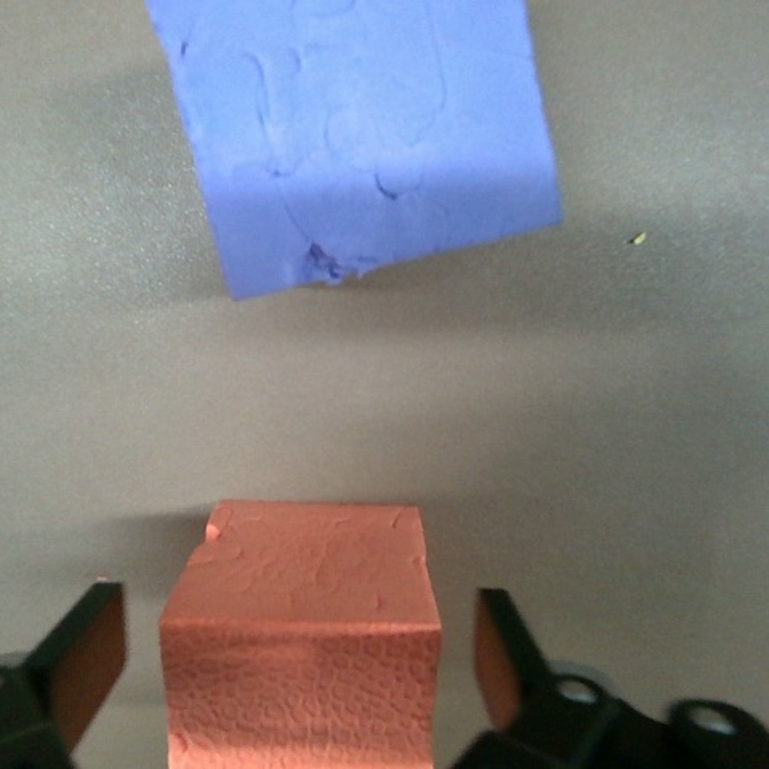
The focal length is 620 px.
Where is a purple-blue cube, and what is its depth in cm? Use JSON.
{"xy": [359, 136], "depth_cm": 10.8}
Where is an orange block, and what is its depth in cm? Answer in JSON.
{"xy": [300, 577], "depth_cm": 14.0}
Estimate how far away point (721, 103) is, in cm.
15.9
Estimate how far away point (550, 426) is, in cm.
17.8
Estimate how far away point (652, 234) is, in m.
0.166
